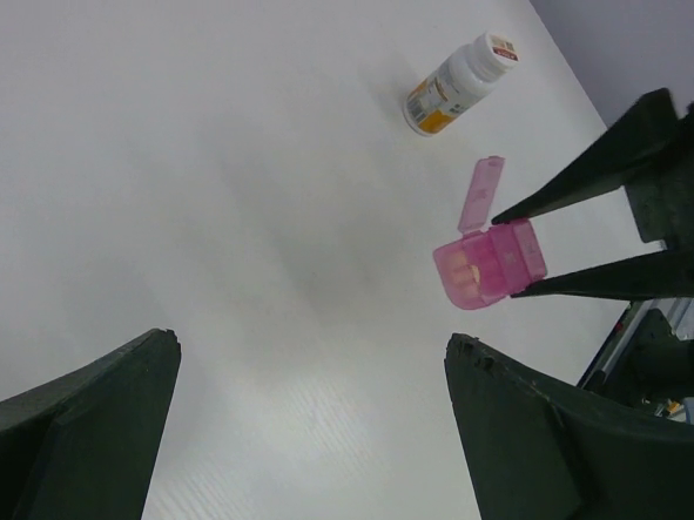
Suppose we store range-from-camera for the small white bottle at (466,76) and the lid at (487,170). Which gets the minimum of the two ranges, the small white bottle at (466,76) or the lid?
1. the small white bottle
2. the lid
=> 2
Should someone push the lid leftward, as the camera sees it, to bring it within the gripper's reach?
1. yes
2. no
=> 1
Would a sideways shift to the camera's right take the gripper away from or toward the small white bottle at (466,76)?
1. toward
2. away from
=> 1
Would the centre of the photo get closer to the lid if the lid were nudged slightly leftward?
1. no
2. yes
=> 2
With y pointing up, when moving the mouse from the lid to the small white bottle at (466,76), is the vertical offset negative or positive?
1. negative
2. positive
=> 2
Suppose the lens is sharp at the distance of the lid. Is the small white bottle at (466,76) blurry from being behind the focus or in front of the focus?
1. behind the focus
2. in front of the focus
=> 1
